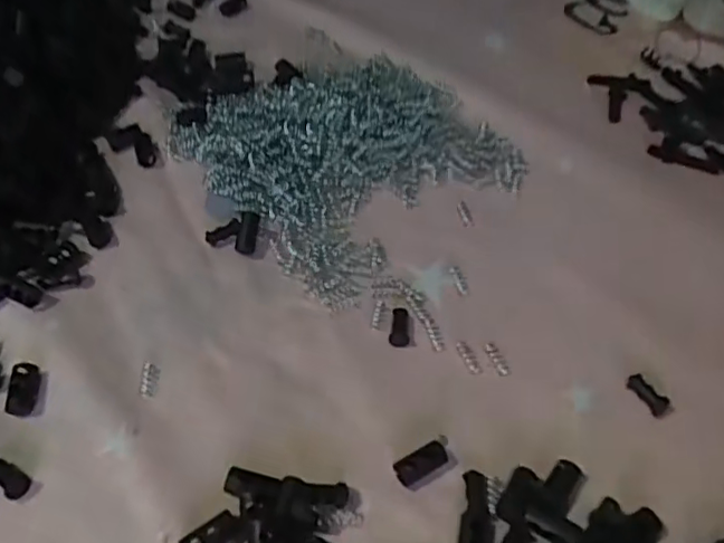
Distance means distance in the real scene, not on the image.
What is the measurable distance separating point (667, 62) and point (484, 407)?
0.267m

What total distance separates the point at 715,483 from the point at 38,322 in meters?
0.262

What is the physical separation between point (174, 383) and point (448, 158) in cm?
17.4

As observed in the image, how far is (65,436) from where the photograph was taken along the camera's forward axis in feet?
0.793

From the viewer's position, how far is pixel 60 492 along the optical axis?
22.9cm

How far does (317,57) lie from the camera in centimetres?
40.5

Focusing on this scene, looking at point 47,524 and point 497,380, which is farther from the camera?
point 497,380

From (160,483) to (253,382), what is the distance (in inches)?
1.99

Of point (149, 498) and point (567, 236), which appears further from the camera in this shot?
point (567, 236)

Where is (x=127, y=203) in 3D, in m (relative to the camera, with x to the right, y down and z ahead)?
(-0.112, -0.032, 0.322)

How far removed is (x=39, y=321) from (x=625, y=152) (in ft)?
0.958

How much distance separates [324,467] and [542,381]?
9.2cm

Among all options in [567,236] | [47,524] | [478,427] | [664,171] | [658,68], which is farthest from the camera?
[658,68]

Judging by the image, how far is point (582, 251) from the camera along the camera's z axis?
30.2 cm

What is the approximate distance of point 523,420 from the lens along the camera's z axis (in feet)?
0.833

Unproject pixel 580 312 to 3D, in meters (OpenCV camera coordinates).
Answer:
(0.092, 0.017, 0.283)

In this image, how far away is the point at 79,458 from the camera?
236 mm

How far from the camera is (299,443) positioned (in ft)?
0.802

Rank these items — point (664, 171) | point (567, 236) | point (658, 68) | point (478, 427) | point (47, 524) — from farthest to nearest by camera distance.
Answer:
point (658, 68)
point (664, 171)
point (567, 236)
point (478, 427)
point (47, 524)

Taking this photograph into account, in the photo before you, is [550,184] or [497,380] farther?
[550,184]

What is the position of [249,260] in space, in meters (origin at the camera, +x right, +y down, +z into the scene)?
(-0.050, -0.005, 0.297)

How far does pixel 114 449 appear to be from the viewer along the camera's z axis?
0.238m

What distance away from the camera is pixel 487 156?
1.123 ft
